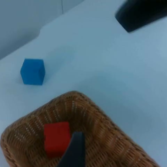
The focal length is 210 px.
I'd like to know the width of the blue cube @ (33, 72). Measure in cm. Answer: 7.0 centimeters.
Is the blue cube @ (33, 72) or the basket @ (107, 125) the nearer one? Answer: The basket.
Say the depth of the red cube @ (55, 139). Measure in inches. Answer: 15.8 inches.
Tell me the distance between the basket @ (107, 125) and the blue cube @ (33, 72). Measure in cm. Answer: 23.6 centimeters.
